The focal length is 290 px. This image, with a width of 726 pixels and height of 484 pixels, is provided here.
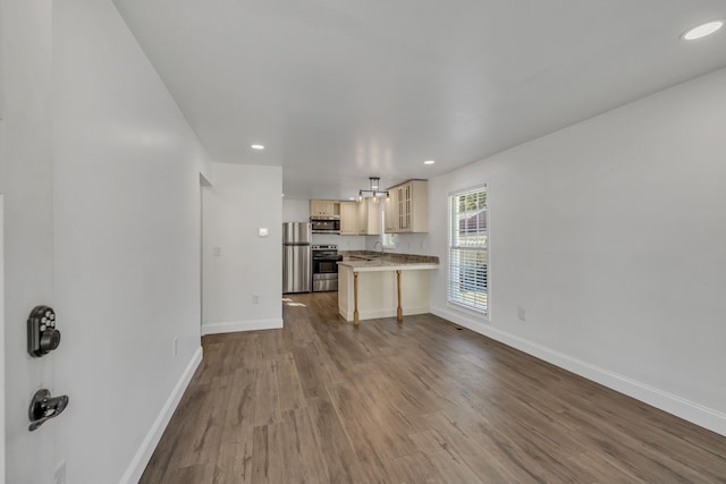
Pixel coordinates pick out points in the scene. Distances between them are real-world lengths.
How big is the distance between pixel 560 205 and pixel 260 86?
9.74 feet

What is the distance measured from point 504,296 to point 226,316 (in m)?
3.71

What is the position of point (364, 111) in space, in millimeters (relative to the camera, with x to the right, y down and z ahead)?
(14, -1090, 2455)

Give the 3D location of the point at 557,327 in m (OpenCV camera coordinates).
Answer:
(2.00, 0.87, 3.02)

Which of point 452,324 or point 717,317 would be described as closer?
point 717,317

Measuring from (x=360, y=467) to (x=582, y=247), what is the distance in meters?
2.67

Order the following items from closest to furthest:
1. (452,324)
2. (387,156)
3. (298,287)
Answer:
(387,156)
(452,324)
(298,287)

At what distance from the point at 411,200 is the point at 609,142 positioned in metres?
2.89

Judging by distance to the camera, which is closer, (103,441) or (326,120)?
(103,441)

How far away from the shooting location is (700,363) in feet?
6.69

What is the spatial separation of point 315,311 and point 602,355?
4087 millimetres

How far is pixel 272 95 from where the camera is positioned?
2188 millimetres

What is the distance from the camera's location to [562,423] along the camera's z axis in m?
2.05

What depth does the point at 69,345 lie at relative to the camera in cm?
106

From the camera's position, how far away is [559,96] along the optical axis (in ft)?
7.41

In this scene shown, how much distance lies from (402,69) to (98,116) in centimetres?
161

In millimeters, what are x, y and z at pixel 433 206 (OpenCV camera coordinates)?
(1206, -598, 5000)

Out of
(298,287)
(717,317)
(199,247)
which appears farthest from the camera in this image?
(298,287)

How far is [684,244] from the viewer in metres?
2.13

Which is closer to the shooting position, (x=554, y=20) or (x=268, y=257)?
(x=554, y=20)

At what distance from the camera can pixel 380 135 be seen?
301 centimetres

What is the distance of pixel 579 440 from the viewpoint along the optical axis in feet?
6.15

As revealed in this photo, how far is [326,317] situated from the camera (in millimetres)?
4910
